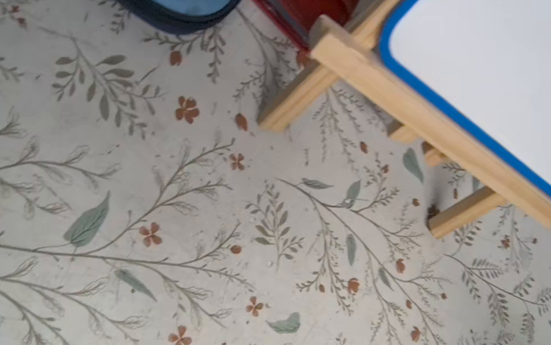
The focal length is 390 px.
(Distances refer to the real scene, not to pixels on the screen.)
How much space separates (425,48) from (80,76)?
0.631 ft

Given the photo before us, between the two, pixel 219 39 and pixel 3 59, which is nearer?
pixel 3 59

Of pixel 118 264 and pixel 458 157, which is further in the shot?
pixel 458 157

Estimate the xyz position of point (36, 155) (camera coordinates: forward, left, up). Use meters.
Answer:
(0.204, 0.131, 0.008)

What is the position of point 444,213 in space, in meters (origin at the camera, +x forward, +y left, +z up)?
(0.341, -0.139, -0.035)

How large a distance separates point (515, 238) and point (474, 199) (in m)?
0.140

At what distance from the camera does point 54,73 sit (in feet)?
0.713

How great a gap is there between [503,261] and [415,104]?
256 millimetres

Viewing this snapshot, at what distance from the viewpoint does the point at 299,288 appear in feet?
0.901

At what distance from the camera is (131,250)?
21.9 centimetres

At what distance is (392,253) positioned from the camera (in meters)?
0.327

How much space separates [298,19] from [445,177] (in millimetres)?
192

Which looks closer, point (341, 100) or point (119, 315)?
point (119, 315)

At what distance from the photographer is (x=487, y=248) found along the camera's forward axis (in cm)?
39.3

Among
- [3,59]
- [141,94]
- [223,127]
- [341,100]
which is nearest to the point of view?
[3,59]

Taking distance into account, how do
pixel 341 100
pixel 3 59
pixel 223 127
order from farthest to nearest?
pixel 341 100, pixel 223 127, pixel 3 59

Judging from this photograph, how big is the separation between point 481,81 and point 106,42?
21.8 cm

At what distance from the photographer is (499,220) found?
411mm

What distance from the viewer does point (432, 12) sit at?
8.63 inches

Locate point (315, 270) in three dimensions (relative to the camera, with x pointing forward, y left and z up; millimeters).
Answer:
(285, -29, -69)

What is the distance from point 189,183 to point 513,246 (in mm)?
346

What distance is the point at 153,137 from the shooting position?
0.789 feet

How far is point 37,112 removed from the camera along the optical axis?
20.8 centimetres
